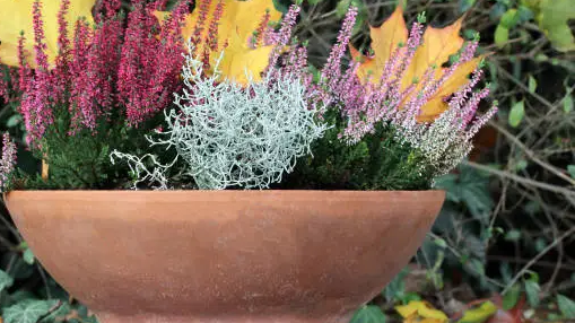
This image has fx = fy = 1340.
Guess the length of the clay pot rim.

13.4 inches

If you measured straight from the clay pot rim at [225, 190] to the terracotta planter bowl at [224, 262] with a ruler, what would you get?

2.2 inches

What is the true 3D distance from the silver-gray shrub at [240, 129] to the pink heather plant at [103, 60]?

5.5 inches

